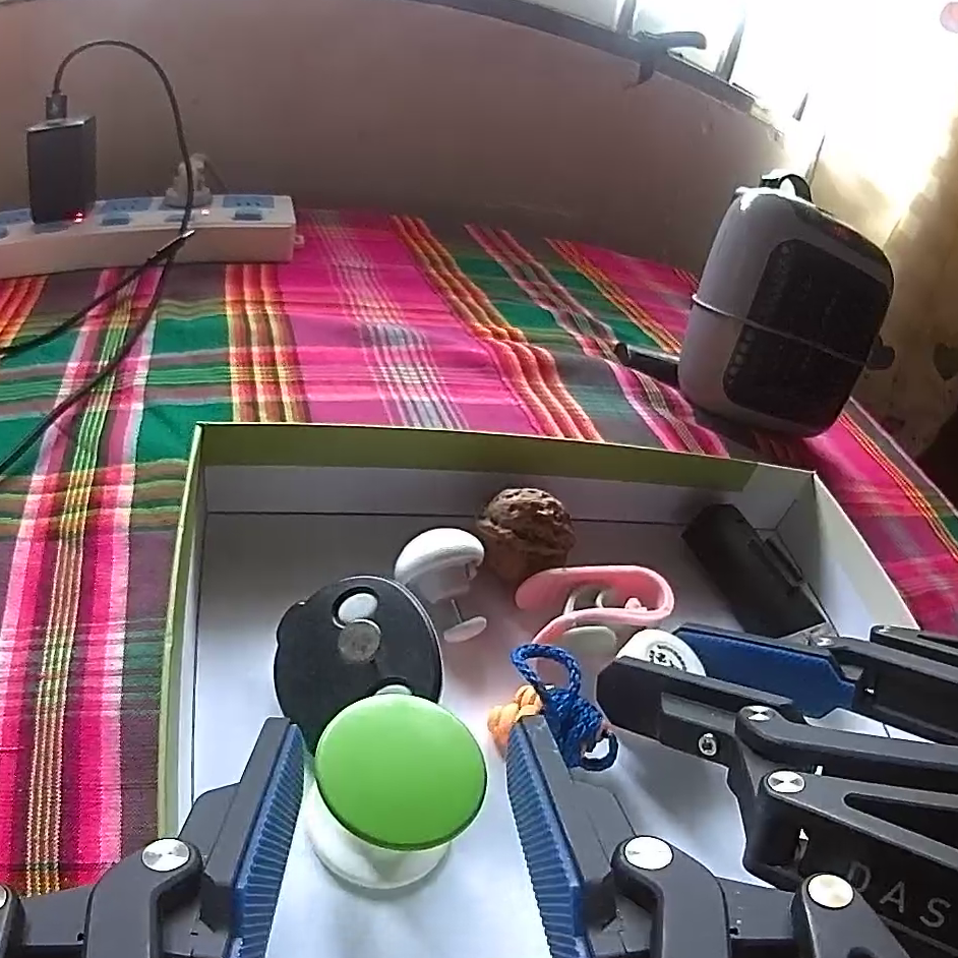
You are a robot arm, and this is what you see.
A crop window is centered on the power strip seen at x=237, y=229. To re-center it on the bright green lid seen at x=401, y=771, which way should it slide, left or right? right
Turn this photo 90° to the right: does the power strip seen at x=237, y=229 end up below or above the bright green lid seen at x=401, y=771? above
